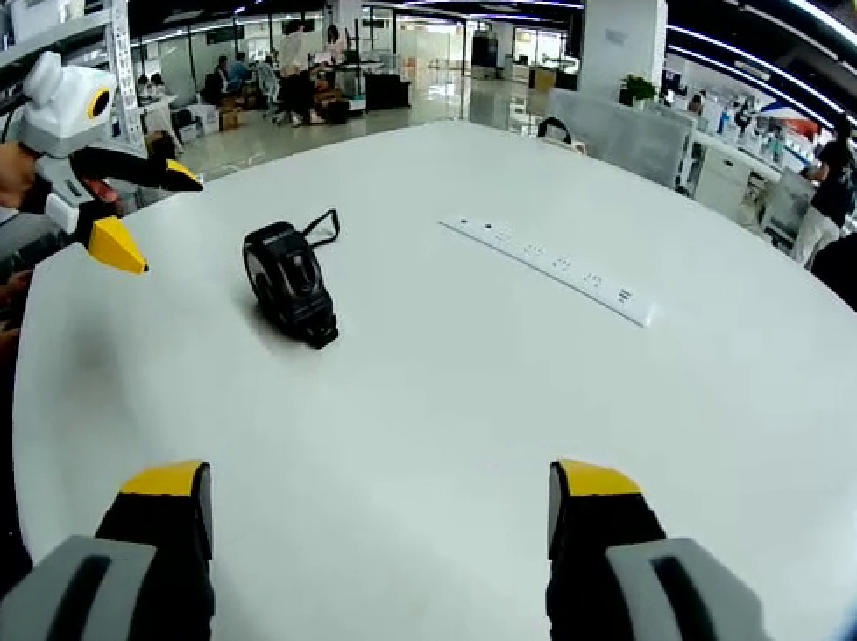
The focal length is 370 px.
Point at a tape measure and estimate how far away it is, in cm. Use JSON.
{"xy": [288, 274], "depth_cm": 28.8}
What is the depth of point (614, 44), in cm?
318.7
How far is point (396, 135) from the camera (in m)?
0.89
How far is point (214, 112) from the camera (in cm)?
423.6
